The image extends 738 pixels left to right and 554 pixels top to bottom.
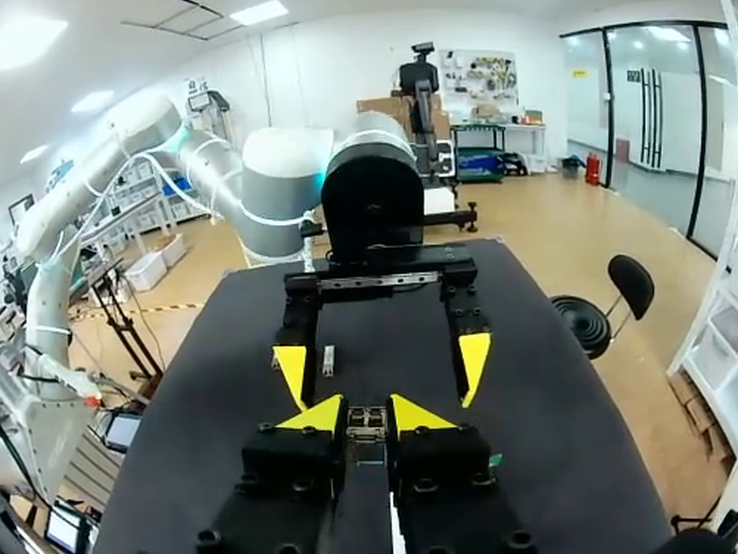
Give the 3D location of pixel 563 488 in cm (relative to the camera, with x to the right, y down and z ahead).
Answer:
(19.8, 21.6, 21.6)

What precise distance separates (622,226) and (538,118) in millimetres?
2167

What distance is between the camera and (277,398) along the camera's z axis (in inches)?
15.34

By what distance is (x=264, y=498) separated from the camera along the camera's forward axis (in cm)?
5.9

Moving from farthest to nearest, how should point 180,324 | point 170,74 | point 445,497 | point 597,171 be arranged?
point 597,171 → point 170,74 → point 180,324 → point 445,497

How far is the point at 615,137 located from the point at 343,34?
11.624 feet

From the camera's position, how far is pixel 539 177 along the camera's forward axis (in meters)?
3.543

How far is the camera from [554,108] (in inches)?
133.77

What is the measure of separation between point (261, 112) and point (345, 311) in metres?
3.502

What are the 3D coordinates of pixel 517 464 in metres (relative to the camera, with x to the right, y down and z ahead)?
(0.156, 0.198, 0.257)

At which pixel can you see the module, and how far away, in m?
(366, 420), 0.107 m

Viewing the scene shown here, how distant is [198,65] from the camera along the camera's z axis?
2.753m

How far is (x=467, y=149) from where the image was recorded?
140.04 inches

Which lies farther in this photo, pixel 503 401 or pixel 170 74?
pixel 170 74

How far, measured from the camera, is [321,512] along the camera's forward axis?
0.057 metres

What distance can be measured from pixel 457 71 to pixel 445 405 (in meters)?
4.123

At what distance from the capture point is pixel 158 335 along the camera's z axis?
182.2 cm

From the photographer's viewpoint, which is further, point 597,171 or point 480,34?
point 597,171
